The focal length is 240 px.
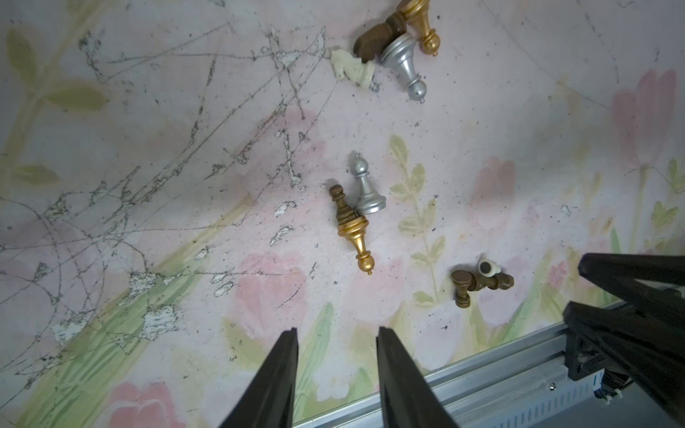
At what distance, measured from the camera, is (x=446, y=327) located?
246mm

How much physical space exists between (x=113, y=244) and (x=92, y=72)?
9.9 cm

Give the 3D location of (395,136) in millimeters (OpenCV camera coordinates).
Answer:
(46, -55, 194)

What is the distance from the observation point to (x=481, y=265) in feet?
0.775

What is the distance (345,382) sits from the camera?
22.6 centimetres

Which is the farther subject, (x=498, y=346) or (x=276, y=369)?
(x=498, y=346)

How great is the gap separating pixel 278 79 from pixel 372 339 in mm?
219

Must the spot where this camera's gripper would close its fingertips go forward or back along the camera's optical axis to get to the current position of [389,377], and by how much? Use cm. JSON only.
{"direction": "back", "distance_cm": 1.8}

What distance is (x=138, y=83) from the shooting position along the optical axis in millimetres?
146

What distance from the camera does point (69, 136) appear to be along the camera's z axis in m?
0.142

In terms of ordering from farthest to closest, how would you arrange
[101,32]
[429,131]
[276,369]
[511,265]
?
1. [511,265]
2. [429,131]
3. [101,32]
4. [276,369]

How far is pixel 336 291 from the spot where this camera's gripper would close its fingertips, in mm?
112

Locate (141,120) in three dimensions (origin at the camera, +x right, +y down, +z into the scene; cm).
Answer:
(-12.3, -5.2, 15.0)

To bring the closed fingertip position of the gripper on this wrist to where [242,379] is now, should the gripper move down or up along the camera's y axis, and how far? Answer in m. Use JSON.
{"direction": "down", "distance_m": 0.082}

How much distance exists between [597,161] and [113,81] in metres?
0.427

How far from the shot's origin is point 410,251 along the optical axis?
0.218 m

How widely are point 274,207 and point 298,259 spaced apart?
44 mm

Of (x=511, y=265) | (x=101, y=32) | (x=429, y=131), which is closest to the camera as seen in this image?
(x=101, y=32)

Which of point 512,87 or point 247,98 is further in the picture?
point 512,87

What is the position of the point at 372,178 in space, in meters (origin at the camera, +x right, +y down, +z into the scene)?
(0.028, -0.023, 0.196)

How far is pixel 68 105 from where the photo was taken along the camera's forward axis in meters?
0.140

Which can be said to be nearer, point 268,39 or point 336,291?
point 268,39

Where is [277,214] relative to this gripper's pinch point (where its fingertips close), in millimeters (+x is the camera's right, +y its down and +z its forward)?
(-46, -46, 86)

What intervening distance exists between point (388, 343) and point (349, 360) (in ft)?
0.539

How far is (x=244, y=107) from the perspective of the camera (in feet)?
0.534

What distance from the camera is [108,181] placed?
0.496 feet

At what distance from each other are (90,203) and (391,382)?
19.6cm
